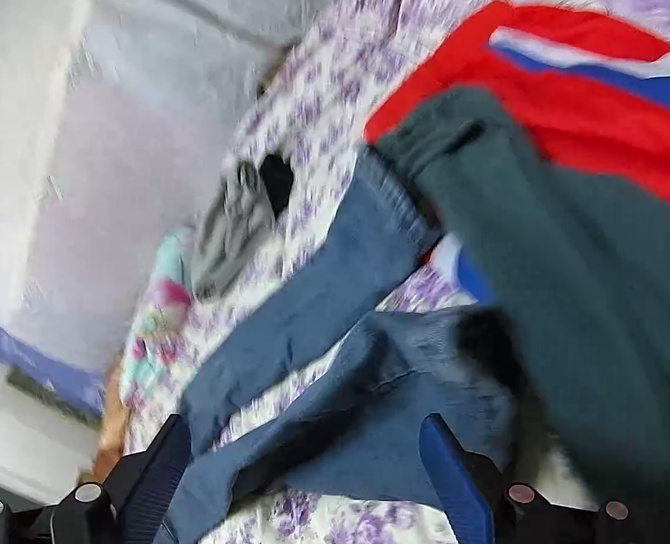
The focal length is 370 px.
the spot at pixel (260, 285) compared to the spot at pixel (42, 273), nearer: The spot at pixel (260, 285)
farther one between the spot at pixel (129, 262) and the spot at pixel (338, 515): The spot at pixel (129, 262)
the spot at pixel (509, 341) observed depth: 15.3 cm
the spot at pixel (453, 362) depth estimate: 14.4 cm
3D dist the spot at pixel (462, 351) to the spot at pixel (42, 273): 148.7 cm
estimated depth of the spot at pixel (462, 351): 14.3 cm
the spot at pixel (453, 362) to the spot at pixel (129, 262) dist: 126.0 cm
